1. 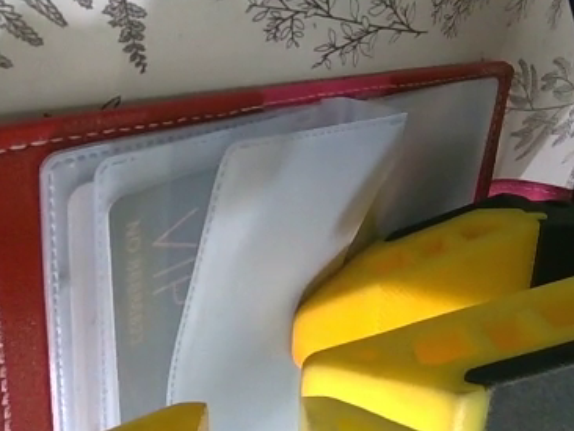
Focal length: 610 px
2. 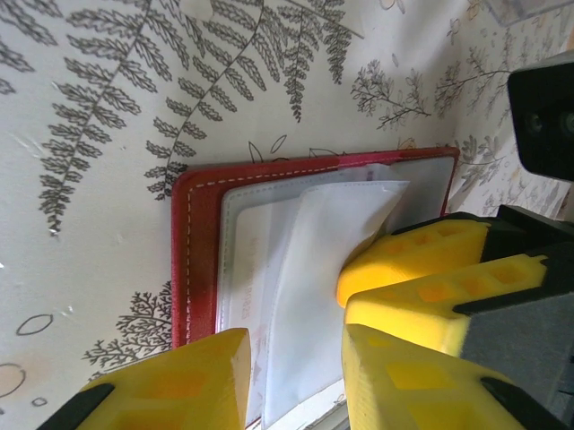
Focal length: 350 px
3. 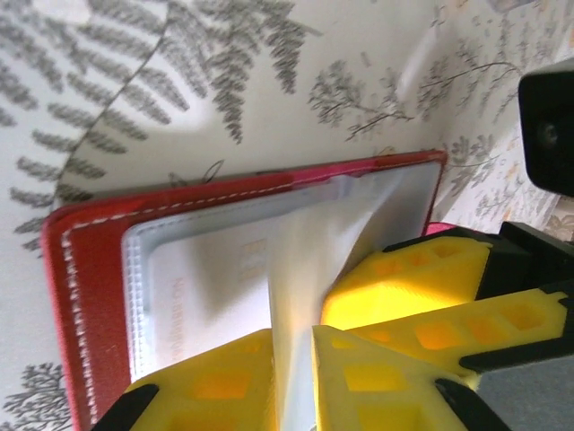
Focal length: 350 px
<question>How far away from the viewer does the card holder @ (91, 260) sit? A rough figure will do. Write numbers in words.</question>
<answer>Seven centimetres</answer>
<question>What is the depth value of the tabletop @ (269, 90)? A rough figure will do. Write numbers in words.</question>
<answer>Eight centimetres</answer>
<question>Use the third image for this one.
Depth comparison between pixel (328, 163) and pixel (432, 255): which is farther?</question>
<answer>Pixel (432, 255)</answer>
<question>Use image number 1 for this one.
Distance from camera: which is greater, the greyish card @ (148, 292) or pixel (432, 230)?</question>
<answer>Pixel (432, 230)</answer>
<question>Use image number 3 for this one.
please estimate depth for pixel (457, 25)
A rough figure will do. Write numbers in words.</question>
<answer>Thirteen centimetres</answer>
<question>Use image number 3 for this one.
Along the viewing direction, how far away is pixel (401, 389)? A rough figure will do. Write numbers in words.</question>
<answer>Seven centimetres</answer>
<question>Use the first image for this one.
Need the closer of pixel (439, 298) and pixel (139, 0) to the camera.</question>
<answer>Pixel (139, 0)</answer>
